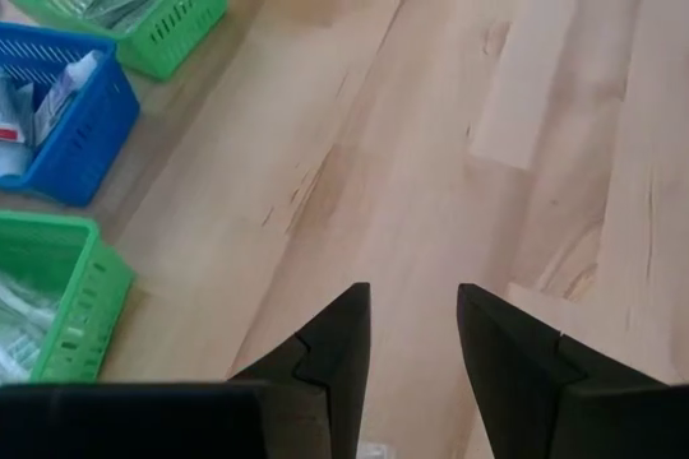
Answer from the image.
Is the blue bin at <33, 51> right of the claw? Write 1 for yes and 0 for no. 0
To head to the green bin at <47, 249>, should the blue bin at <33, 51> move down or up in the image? down
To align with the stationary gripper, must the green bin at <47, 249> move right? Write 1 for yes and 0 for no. 1
